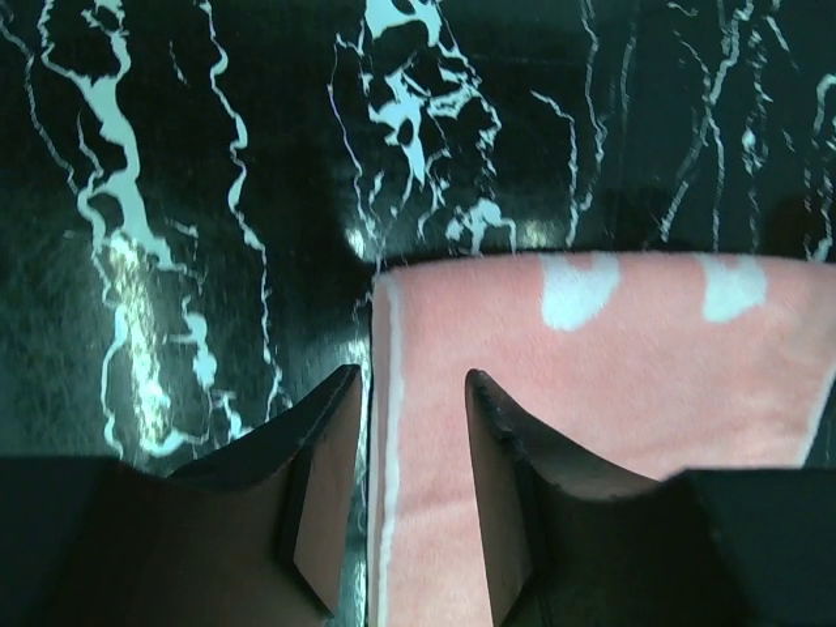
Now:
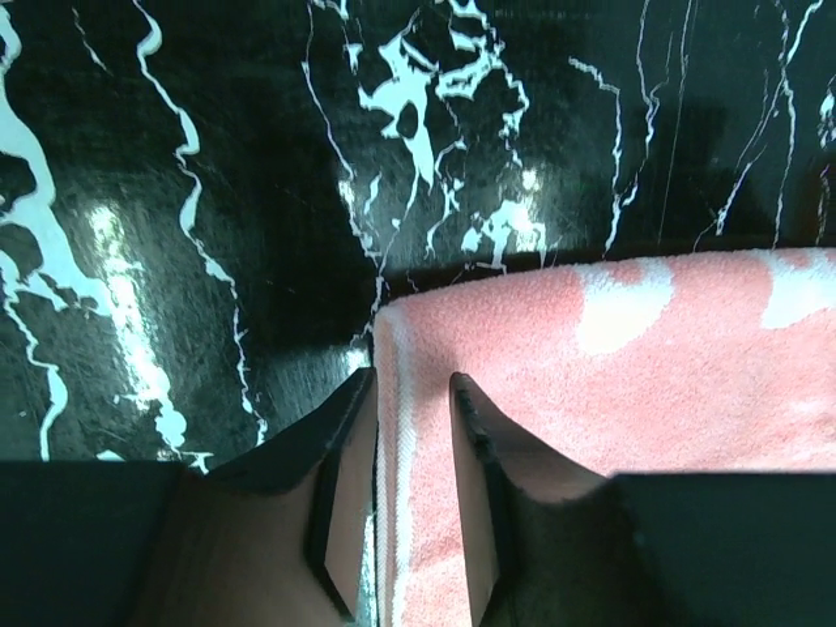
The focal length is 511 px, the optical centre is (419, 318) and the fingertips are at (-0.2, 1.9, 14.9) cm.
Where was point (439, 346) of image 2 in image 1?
[424, 309]
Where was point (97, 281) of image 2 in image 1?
[161, 241]
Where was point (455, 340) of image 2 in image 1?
[437, 305]
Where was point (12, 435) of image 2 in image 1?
[83, 362]
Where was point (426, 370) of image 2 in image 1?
[413, 328]
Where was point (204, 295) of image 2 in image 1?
[241, 259]
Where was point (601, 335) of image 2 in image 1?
[562, 313]
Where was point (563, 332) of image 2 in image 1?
[529, 307]
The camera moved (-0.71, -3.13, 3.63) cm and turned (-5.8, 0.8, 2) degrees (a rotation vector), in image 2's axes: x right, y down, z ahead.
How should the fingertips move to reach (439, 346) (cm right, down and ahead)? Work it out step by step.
In image 1: (424, 309)
Lens distortion: small
Without the rotation = (424, 309) rotated by (5.8, -0.8, -2) degrees = (416, 257)
Disparity in y = 257 - 346 = -89 px
Pixels from centre = 257 - 318 = -61 px
Depth = (focal length * move down - pixels from centre * move ahead) / disparity = (511 * (-3.13) - (-61) * 3.63) / (-89) = (-1599.43 - (-221.43)) / (-89) = -1378 / (-89) = 15.5 cm
Right of the camera = (x - centre x) * depth / focal length = (439 - 419) * 15.5 / 511 = 0.6 cm
Down from the camera = (y - centre y) * depth / focal length = (346 - 318) * 15.5 / 511 = 0.8 cm
From the fingertips = (right, down, depth) - fingertips = (0.6, 0.8, 15.5) - (-0.2, 1.9, 14.9) = (0.8, -1.1, 0.6) cm
Between the fingers? maybe
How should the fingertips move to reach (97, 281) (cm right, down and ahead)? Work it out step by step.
In image 1: (161, 241)
Lens distortion: small
Without the rotation = (161, 241) rotated by (5.8, -0.8, -2) degrees = (143, 196)
Disparity in y = 196 - 281 = -85 px
Pixels from centre = 196 - 318 = -122 px
Depth = (focal length * move down - pixels from centre * move ahead) / disparity = (511 * (-3.13) - (-122) * 3.63) / (-85) = (-1599.43 - (-442.86)) / (-85) = -1156.57 / (-85) = 13.6 cm
Right of the camera = (x - centre x) * depth / focal length = (97 - 419) * 13.6 / 511 = -8.6 cm
Down from the camera = (y - centre y) * depth / focal length = (281 - 318) * 13.6 / 511 = -1.0 cm
From the fingertips = (right, down, depth) - fingertips = (-8.6, -1.0, 13.6) - (-0.2, 1.9, 14.9) = (-8.4, -2.9, -1.3) cm
Between the fingers? no
